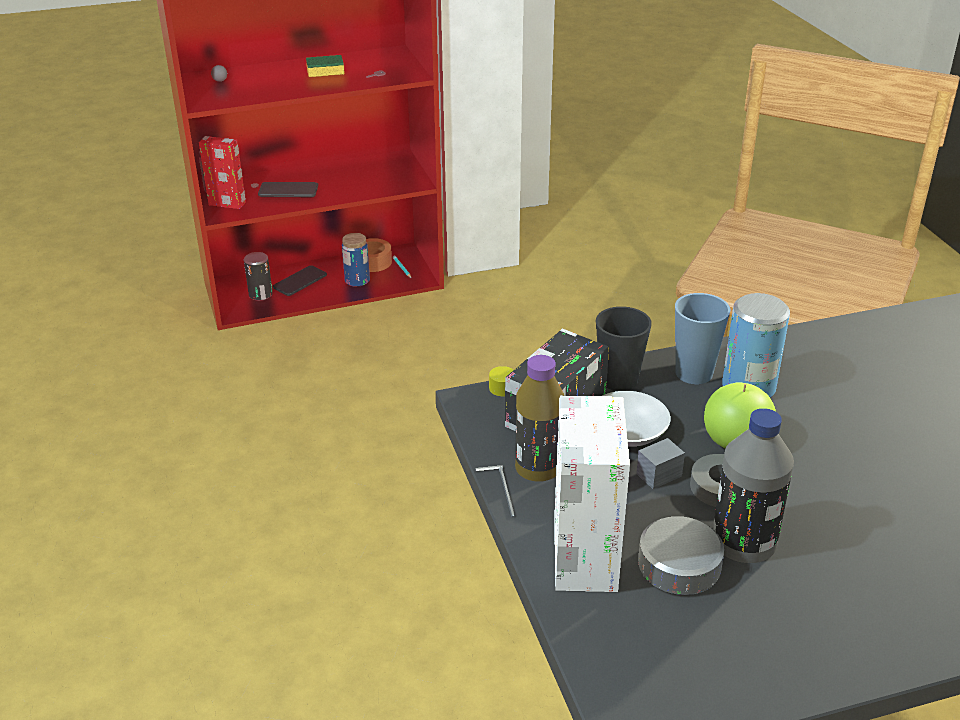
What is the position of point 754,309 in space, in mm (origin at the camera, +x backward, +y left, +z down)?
(-1372, -324, -60)

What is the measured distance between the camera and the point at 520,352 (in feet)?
9.95

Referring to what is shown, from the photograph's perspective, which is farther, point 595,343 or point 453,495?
point 453,495

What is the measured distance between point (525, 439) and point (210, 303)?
2106 millimetres

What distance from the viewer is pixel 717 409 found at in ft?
4.33

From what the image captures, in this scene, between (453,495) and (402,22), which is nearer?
(453,495)

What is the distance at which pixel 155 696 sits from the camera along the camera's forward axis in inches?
84.64

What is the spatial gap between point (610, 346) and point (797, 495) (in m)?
0.28

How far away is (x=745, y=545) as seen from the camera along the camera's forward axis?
119.3 centimetres

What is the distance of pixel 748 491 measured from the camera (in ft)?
3.78

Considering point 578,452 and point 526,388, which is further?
point 526,388

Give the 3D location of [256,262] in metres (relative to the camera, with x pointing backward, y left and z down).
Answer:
(-3.145, 0.605, -0.264)

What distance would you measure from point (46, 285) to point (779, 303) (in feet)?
8.21

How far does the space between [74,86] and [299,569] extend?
9.217ft

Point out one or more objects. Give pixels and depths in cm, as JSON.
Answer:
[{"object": "hex key", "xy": [504, 484], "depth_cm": 130.1}, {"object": "box", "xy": [590, 493], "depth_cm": 109.7}]

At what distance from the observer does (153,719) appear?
210.9cm

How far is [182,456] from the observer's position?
2.70 m

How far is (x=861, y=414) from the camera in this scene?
1406mm
